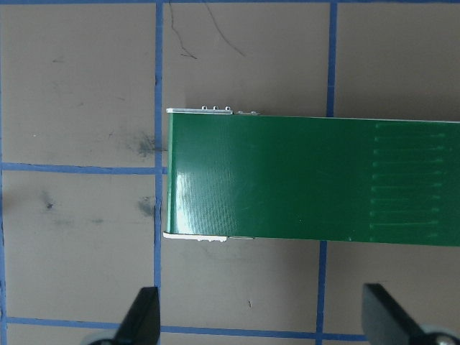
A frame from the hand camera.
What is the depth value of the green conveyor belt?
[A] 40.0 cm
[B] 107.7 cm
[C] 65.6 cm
[A]
